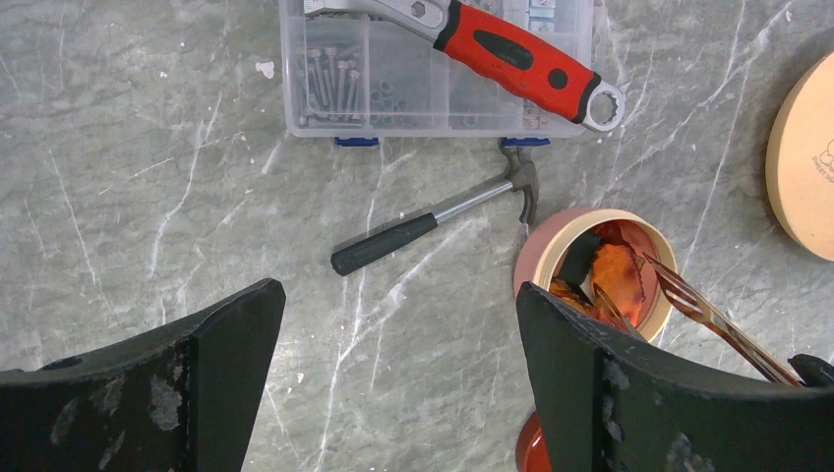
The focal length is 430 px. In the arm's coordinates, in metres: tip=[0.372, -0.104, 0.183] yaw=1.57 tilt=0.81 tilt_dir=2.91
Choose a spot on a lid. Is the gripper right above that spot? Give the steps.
Lid: at (801, 147)
Spot straight below the gripper: (353, 238)
Gap right in the picture ≈ 0.403 m
Gap up in the picture ≈ 0.080 m
Picture right, in the arm's axes = (cos(yaw), sin(yaw)) = (cos(1.57), sin(1.57)) = (0.001, 1.000)
Picture up, in the arm's axes = (-sin(yaw), cos(yaw)) = (-1.000, 0.001)
Move = gap right × picture right + gap up × picture up = 0.403 × (0.001, 1.000) + 0.080 × (-1.000, 0.001) = (-0.080, 0.403) m
New position = tip + move = (0.372, -0.104) + (-0.080, 0.403) = (0.292, 0.299) m
Distance to move = √((-0.080)² + 0.403²) = 0.411 m
Lined up (within 0.02 m)? 0.411 ≥ 0.02, so no
